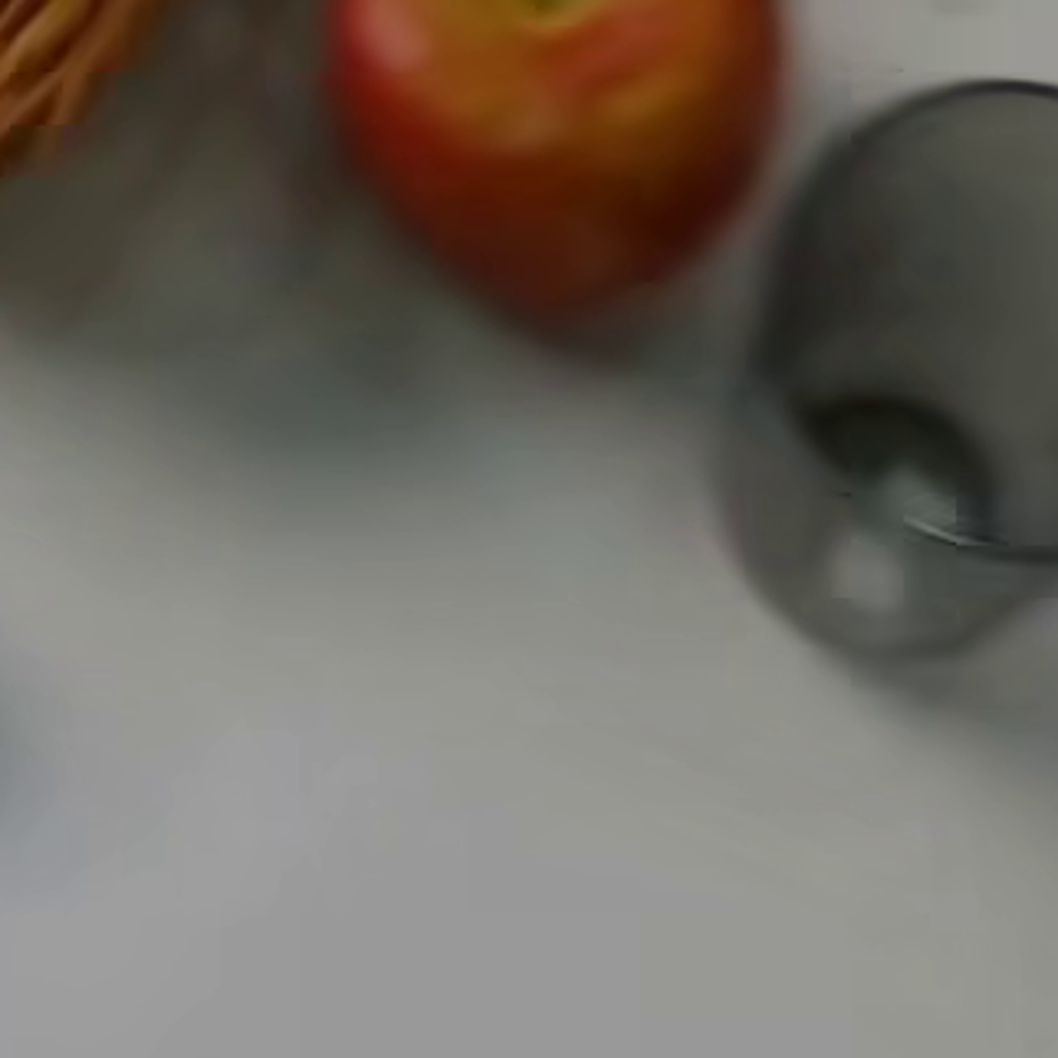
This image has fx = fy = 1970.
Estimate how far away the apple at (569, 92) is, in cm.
32.4
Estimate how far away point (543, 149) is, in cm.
31.4
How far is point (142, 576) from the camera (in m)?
0.366
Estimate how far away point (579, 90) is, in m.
0.314
